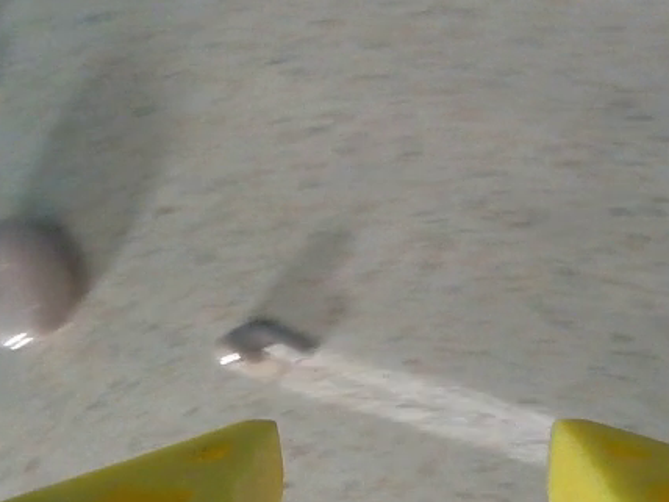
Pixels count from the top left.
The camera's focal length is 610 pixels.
Prompt: To centre the round whitish case at pixel (19,279) by extending the frame, which side should I extend, right or left?
Response: left

Prompt: Where should a robot be, left or right of the round whitish case at pixel (19,279), to push it away from the side edge of the picture it's nearest?
Response: left

